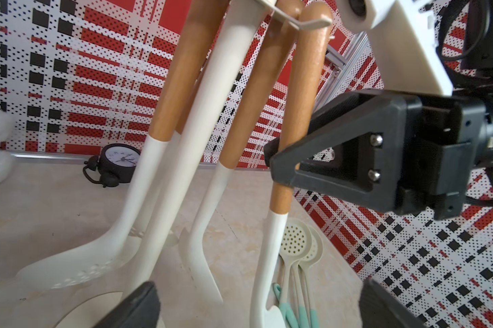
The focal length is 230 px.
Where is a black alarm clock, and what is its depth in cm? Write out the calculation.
Location: (116, 162)
Edges: (102, 185), (118, 143)
Span in pixels = sqrt((118 - 102)^2 + (185 - 143)^2) = 45 px
True span: about 10.2 cm
Depth = focal length * true span / span in pixels = 230 * 10.2 / 45 = 52.1 cm
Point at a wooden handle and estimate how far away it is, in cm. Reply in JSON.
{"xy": [311, 39], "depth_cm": 13.0}
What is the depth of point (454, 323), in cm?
58.5
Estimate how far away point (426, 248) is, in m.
0.633
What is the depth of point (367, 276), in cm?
73.9
